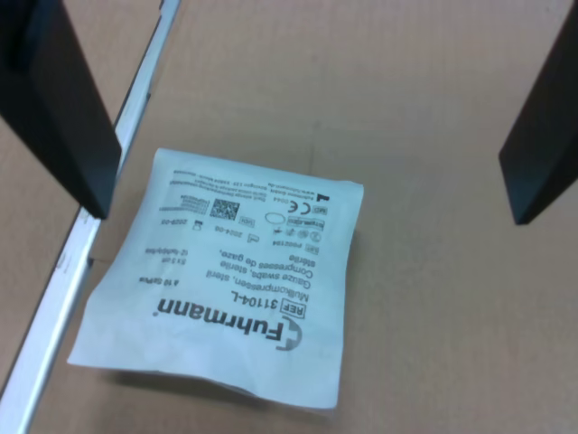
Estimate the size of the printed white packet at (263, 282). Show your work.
Actual span ≈ 7.0 cm
Edge pixels: (116, 257), (344, 297)
Span in pixels = sqrt((344 - 116)^2 + (297 - 257)^2) = 231 px
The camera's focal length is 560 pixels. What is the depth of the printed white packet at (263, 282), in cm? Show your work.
Distance from the camera = focal length * actual span / span in pixels = 560 * 7.0 / 231 = 17.0 cm
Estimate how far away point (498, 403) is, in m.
0.18
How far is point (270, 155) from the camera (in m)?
0.23
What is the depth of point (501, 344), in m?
0.20
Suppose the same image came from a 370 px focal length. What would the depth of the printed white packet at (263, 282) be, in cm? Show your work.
Distance from the camera = focal length * actual span / span in pixels = 370 * 7.0 / 231 = 11.2 cm
